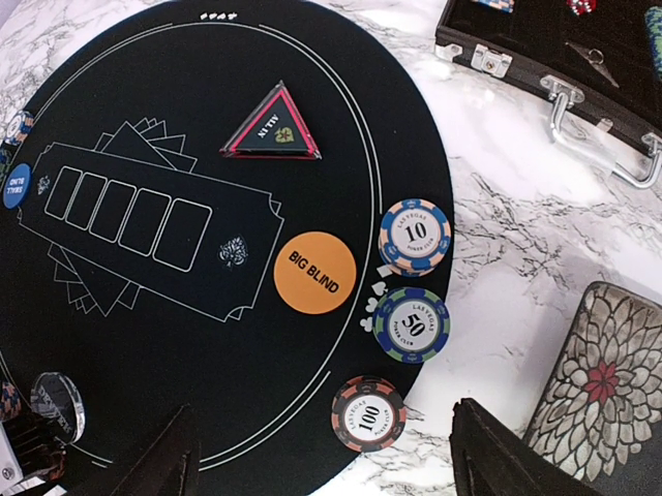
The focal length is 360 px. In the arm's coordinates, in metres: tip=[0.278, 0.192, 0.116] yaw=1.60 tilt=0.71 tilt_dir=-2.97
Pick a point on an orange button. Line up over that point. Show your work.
Orange button: at (316, 266)
Going straight down, the gripper lands at: (345, 382)
Gap right in the image ≈ -0.016 m
Gap up in the image ≈ 0.067 m
Image right, in the arm's axes = (cos(yaw), sin(yaw)) = (cos(1.60), sin(1.60)) = (-0.029, 1.000)
Image up, in the arm's axes = (-sin(yaw), cos(yaw)) = (-1.000, -0.029)
Move = gap right * image right + gap up * image up = -0.016 * (-0.029, 1.000) + 0.067 * (-1.000, -0.029) = (-0.067, -0.018) m
Target = tip + move = (0.278, 0.192) + (-0.067, -0.018) = (0.211, 0.174) m
Distance to move = sqrt((-0.067)^2 + (-0.018)^2) = 0.069 m
Already lined up (within 0.02 m)? 0.069 >= 0.02, so no
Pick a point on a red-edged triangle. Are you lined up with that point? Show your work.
Red-edged triangle: at (274, 131)
Going straight down, the gripper lands at: (345, 382)
Gap right in the image ≈ -0.043 m
Gap up in the image ≈ 0.159 m
Image right, in the arm's axes = (cos(yaw), sin(yaw)) = (cos(1.60), sin(1.60)) = (-0.029, 1.000)
Image up, in the arm's axes = (-sin(yaw), cos(yaw)) = (-1.000, -0.029)
Move = gap right * image right + gap up * image up = -0.043 * (-0.029, 1.000) + 0.159 * (-1.000, -0.029) = (-0.158, -0.048) m
Target = tip + move = (0.278, 0.192) + (-0.158, -0.048) = (0.120, 0.144) m
Distance to move = sqrt((-0.158)^2 + (-0.048)^2) = 0.165 m
Lined up (within 0.02 m)? 0.165 >= 0.02, so no
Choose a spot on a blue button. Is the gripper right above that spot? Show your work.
Blue button: at (17, 185)
Going straight down, the gripper lands at: (345, 382)
Gap right in the image ≈ -0.322 m
Gap up in the image ≈ 0.154 m
Image right, in the arm's axes = (cos(yaw), sin(yaw)) = (cos(1.60), sin(1.60)) = (-0.029, 1.000)
Image up, in the arm's axes = (-sin(yaw), cos(yaw)) = (-1.000, -0.029)
Move = gap right * image right + gap up * image up = -0.322 * (-0.029, 1.000) + 0.154 * (-1.000, -0.029) = (-0.145, -0.326) m
Target = tip + move = (0.278, 0.192) + (-0.145, -0.326) = (0.133, -0.134) m
Distance to move = sqrt((-0.145)^2 + (-0.326)^2) = 0.357 m
Lined up (within 0.02 m)? 0.357 >= 0.02, so no
